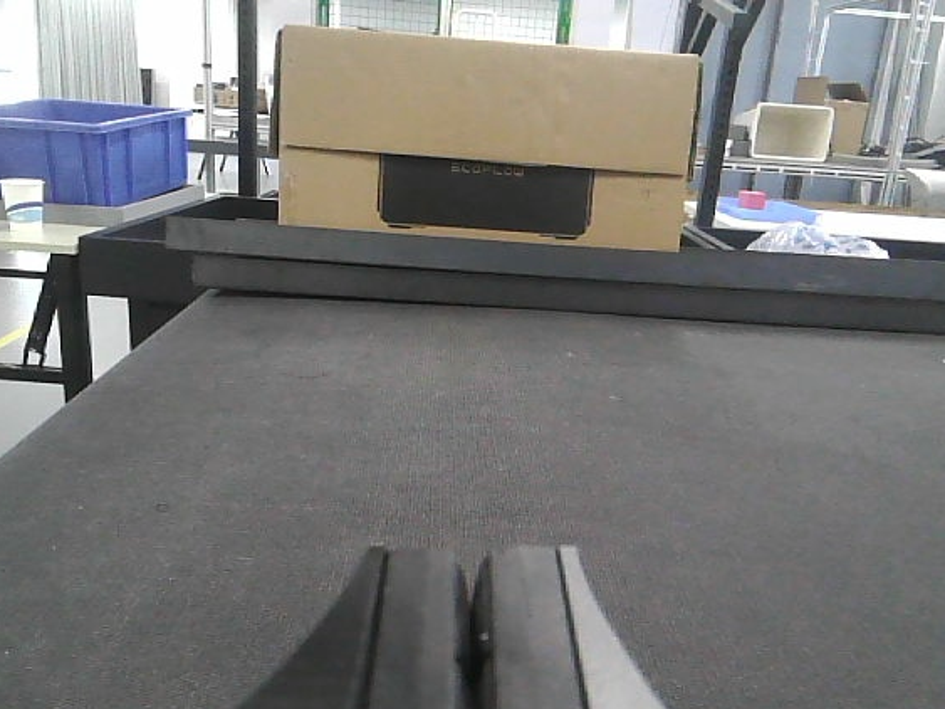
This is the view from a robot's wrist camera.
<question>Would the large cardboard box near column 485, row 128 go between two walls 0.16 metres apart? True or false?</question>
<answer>False.</answer>
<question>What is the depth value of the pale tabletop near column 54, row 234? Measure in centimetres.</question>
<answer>131.4 centimetres.</answer>
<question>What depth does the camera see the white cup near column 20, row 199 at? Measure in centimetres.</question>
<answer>132.8 centimetres.</answer>
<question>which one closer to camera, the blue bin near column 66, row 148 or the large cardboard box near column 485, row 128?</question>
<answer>The large cardboard box.</answer>
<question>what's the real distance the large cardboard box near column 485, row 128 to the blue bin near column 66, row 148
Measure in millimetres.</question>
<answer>831 millimetres.</answer>
